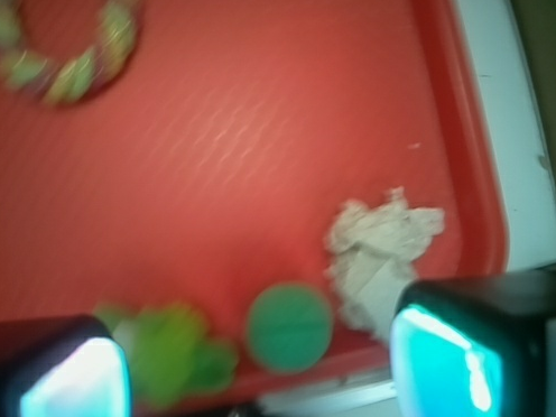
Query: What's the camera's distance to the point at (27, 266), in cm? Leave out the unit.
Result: 18.3
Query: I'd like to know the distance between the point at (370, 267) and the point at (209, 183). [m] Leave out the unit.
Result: 0.091
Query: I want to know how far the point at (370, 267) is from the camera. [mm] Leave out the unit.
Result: 168
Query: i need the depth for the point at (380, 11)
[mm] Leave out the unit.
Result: 205
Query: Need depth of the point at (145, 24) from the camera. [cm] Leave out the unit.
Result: 19.2
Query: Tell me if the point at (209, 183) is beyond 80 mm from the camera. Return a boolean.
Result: True
